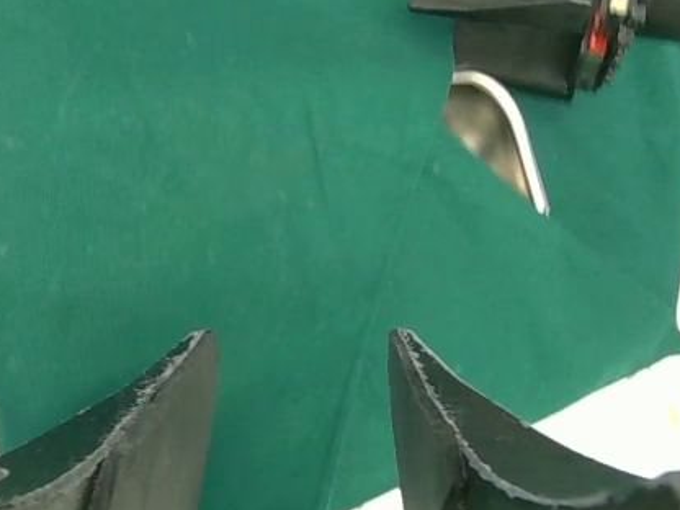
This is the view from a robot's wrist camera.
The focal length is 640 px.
With the gripper as reference, the green fabric seen at column 149, row 82 sits to the left.
The axial distance from the jaws to the green fabric seen at column 149, row 82 is 14.4 centimeters.
